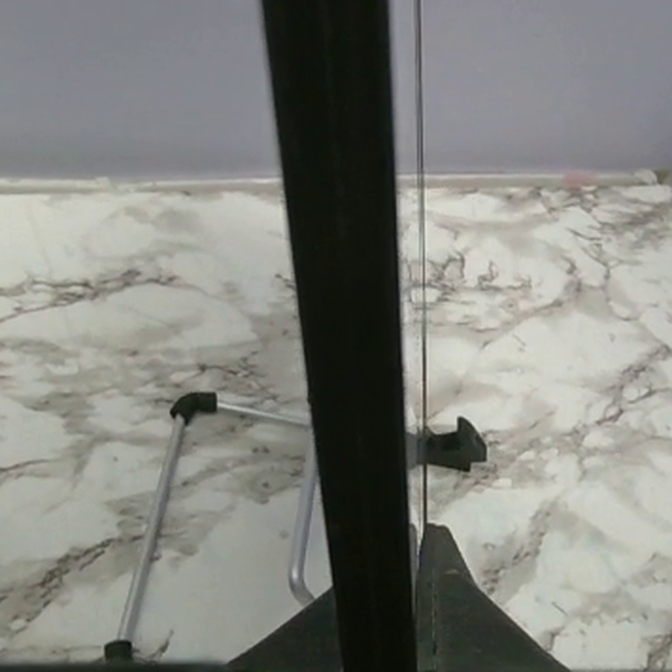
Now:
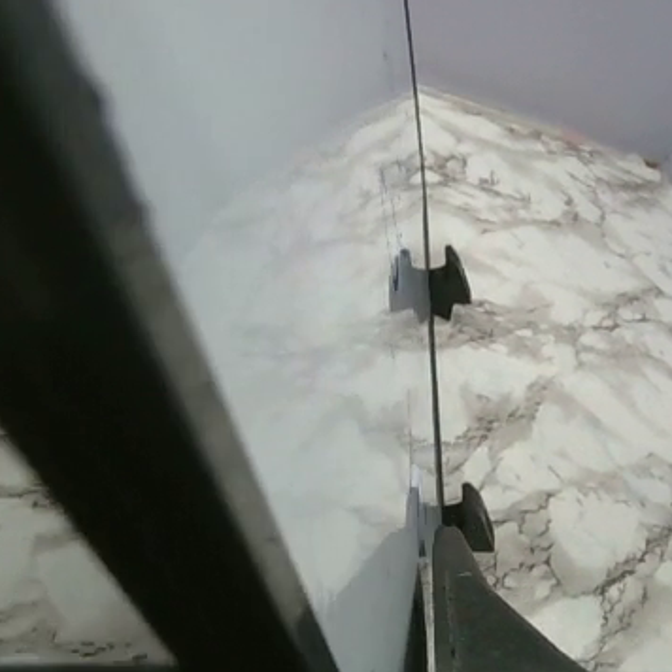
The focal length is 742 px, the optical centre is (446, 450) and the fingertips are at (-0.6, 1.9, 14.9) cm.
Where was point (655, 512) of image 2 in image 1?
[658, 621]
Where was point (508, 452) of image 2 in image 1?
[514, 599]
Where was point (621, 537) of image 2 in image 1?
[624, 659]
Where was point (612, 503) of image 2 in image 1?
[615, 624]
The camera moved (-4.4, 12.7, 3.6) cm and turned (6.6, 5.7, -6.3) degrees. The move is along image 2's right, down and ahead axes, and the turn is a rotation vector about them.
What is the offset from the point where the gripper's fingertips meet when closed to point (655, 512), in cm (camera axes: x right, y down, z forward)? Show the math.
Same point in image 1: (658, 621)
Lens distortion: small
With the camera's turn undone = (658, 621) rotated by (-6.6, -5.7, 6.3) degrees = (561, 728)
Disparity in y = 728 − 512 = 216 px
Pixels from centre = 728 − 450 = 278 px
Depth = (focal length × move down − pixels from centre × move ahead) / disparity = (742 × 12.7 − 278 × 3.6) / 216 = (9423.4 − 1000.8) / 216 = 8422.6 / 216 = 39.0 cm
Right of the camera = (x − centre x) × depth / focal length = (655 − 446) × 39.0 / 742 = 11.0 cm
Down from the camera = (y − centre y) × depth / focal length = (512 − 450) × 39.0 / 742 = 3.3 cm
Offset = (right, down, depth) − fingertips = (11.0, 3.3, 39.0) − (-0.6, 1.9, 14.9) = (11.6, 1.4, 24.1) cm
Between the fingers? no
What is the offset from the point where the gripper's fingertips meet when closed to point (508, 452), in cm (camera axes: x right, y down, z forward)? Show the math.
Same point in image 1: (514, 599)
Lens distortion: small
With the camera's turn undone = (514, 599) rotated by (-6.6, -5.7, 6.3) degrees = (419, 692)
Disparity in y = 692 − 452 = 240 px
Pixels from centre = 692 − 450 = 242 px
Depth = (focal length × move down − pixels from centre × move ahead) / disparity = (742 × 12.7 − 242 × 3.6) / 240 = (9423.4 − 871.2) / 240 = 8552.2 / 240 = 35.6 cm
Right of the camera = (x − centre x) × depth / focal length = (508 − 446) × 35.6 / 742 = 3.0 cm
Down from the camera = (y − centre y) × depth / focal length = (452 − 450) × 35.6 / 742 = 0.1 cm
Offset = (right, down, depth) − fingertips = (3.0, 0.1, 35.6) − (-0.6, 1.9, 14.9) = (3.6, -1.8, 20.7) cm
Between the fingers? no
